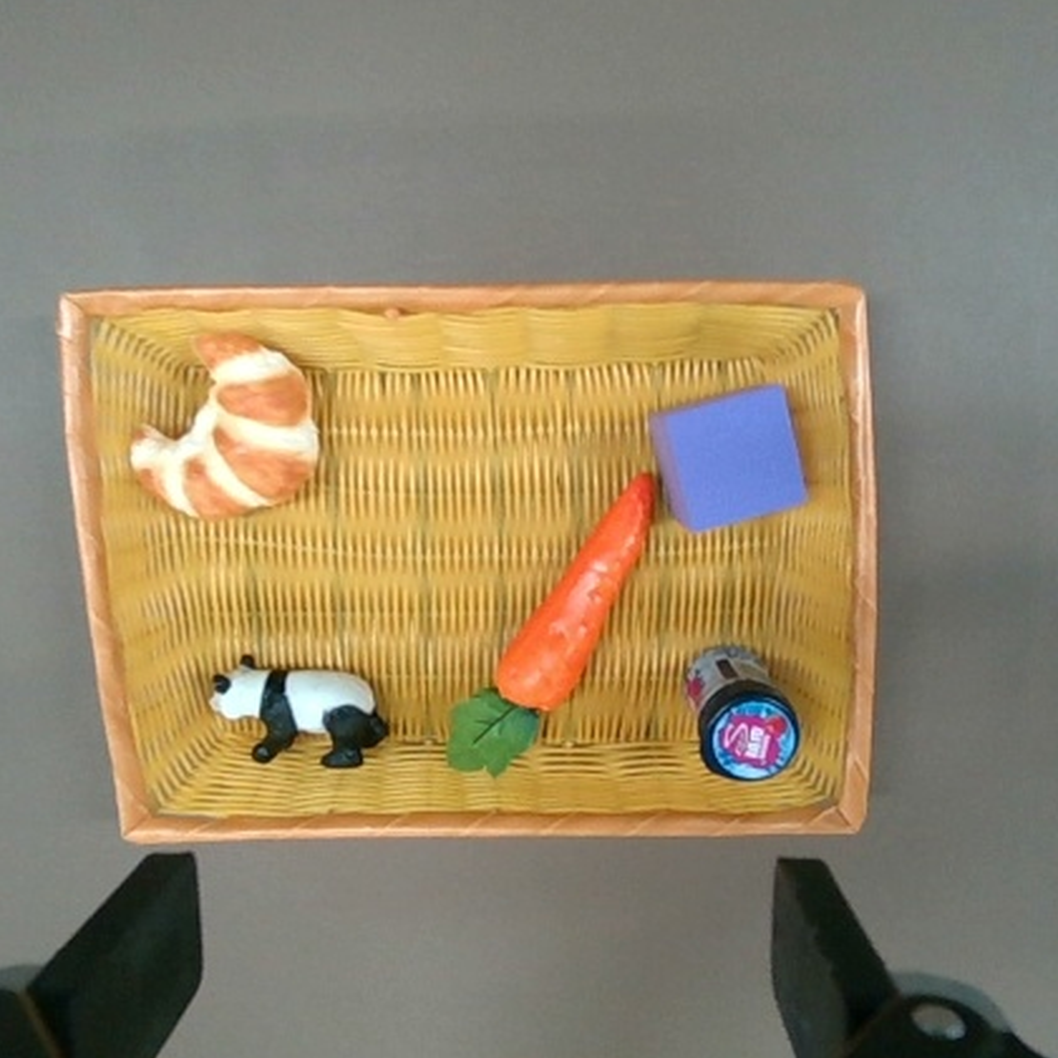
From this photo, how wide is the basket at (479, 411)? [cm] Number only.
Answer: 27.8
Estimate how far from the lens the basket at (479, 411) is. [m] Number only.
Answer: 0.539
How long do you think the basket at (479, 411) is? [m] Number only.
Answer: 0.396
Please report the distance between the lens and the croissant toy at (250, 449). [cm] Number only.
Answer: 49.4
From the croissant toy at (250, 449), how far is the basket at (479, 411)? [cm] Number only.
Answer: 12.4
